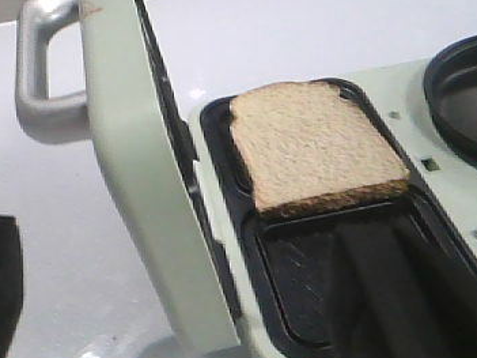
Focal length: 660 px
Should the bread be slid right or left to be centred horizontally, assuming the camera doesn't move?
A: right B: left
Answer: B
Do you think the bread is narrow enough for the gripper fingers if they open to 15 cm?
A: No B: Yes
Answer: B
